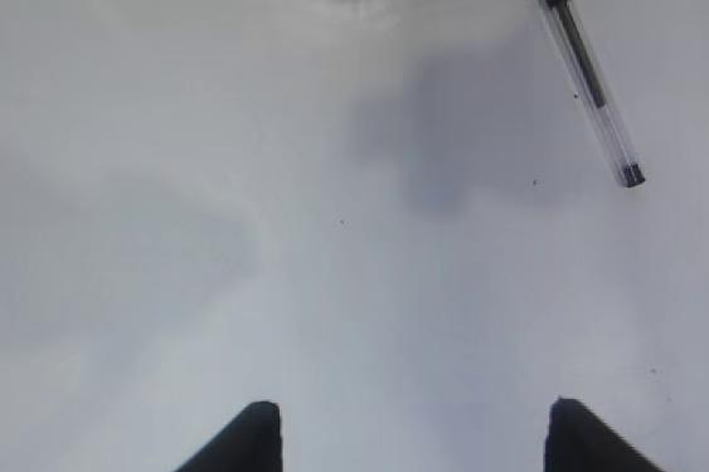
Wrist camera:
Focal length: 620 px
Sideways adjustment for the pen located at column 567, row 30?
From here, 65 mm right.
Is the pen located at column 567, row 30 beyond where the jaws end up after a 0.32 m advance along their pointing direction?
no
